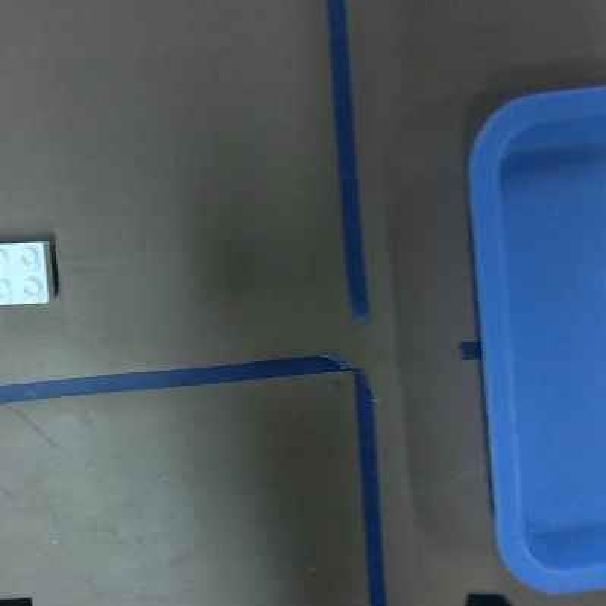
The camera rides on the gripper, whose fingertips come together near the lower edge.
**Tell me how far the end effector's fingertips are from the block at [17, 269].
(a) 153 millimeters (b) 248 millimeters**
b

